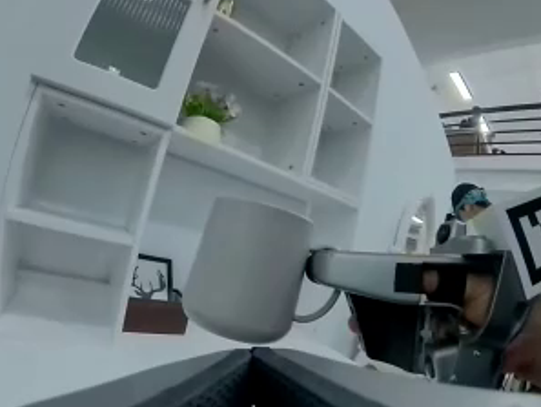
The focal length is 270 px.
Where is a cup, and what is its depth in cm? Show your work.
Position in the image: (243, 291)
Edges: (195, 258), (301, 285)
Apparent span = √((301 − 195)² + (285 − 258)²) = 109 px
Physical span ≈ 8.0 cm
Distance = focal length × physical span ÷ apparent span = 270 × 8.0 ÷ 109 = 19.8 cm
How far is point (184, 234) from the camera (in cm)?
86.4
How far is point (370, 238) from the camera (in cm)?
137.5
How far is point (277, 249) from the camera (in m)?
0.186
